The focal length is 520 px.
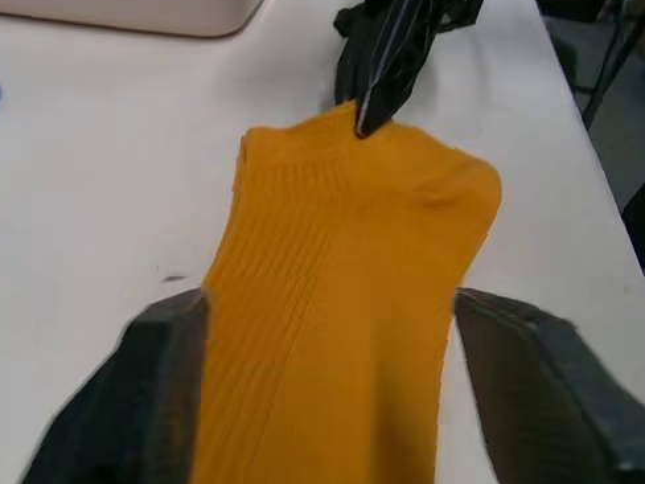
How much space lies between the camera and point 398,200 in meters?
0.20

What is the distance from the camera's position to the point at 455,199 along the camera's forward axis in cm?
20.6

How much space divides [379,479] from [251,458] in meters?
0.03

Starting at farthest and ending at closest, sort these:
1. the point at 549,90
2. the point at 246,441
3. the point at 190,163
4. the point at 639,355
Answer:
the point at 549,90
the point at 190,163
the point at 639,355
the point at 246,441

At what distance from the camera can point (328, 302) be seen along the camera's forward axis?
16.6 cm

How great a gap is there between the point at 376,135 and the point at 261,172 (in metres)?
0.05

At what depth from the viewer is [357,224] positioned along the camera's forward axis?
0.19m

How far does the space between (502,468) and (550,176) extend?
187 millimetres

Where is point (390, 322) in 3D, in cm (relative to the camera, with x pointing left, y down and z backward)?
(-2.1, 2.5, -16.3)

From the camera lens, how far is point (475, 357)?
91 mm

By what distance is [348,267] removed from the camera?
0.18 meters

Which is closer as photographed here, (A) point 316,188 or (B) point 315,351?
(B) point 315,351

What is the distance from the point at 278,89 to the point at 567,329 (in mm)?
227

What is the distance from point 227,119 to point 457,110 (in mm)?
117

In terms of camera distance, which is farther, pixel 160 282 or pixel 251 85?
pixel 251 85

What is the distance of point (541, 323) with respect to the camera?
0.248ft

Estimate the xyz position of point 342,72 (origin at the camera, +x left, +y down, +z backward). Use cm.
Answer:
(-0.9, -7.6, -23.7)

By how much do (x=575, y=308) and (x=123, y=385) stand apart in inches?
6.52

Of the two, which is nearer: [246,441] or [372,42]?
[246,441]

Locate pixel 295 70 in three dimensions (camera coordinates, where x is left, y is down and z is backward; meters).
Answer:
(0.016, -0.094, -0.290)

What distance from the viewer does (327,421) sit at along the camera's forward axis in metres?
0.14

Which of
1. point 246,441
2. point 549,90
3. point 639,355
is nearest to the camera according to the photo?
point 246,441

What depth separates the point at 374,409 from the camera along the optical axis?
0.14m
